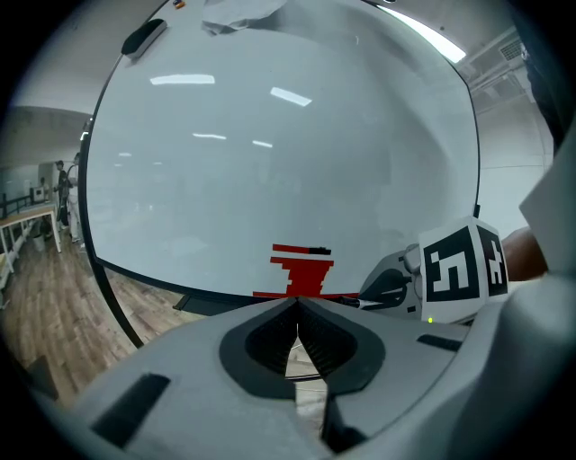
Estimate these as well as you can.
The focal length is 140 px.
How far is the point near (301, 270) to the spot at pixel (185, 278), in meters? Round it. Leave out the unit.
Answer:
0.21
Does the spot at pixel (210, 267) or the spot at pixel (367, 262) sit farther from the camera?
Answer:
spot at pixel (367, 262)
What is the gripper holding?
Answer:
Nothing that can be seen
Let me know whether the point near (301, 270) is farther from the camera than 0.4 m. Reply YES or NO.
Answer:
NO
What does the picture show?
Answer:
A fisheye view from a gripper facing a large whiteboard with red shapes near its bottom edge, in a room with a wood-look floor.
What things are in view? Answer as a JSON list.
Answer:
["whiteboard", "red shapes", "red and black marker-like object", "black eraser-like object", "gripper", "black-and-white fiducial marker", "table", "wood-look floor", "ceiling light"]
